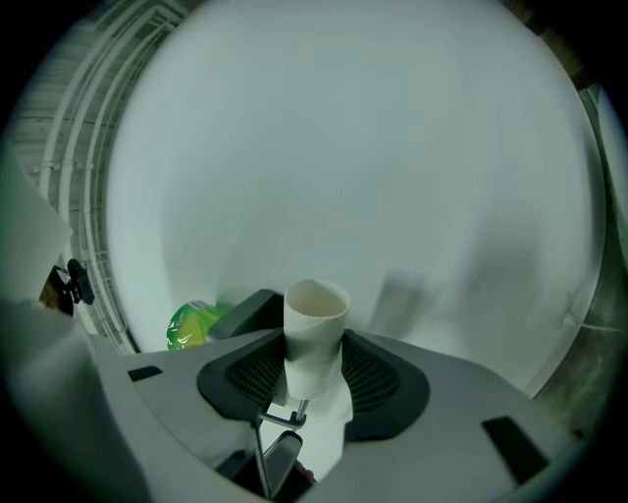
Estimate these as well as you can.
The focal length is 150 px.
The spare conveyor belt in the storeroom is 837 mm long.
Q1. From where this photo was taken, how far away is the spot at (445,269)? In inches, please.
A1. 4.8 inches

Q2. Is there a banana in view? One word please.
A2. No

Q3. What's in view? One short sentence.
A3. A gripper holding a white cup-like object, a shiny green package, a big white surface and some pale pipes at the left.

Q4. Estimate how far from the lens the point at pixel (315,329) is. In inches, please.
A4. 3.2 inches

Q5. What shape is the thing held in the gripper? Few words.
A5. Roughly cylindrical, open at the top

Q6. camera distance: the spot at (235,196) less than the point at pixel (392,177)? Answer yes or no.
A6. No

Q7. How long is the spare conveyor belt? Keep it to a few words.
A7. 837 mm

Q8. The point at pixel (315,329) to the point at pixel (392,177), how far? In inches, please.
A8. 5.6 inches

